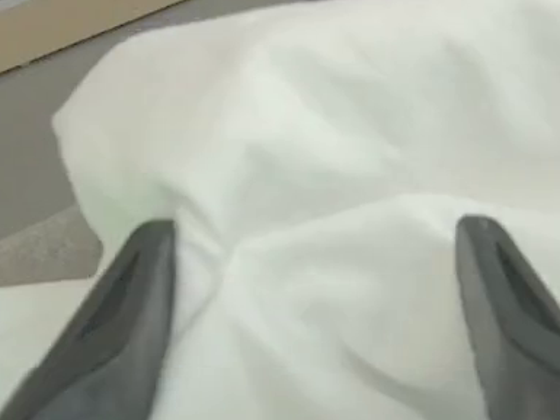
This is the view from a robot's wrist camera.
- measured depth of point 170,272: 10.4 centimeters
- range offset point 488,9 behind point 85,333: 3.6 centimeters
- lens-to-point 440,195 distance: 12.1 centimeters
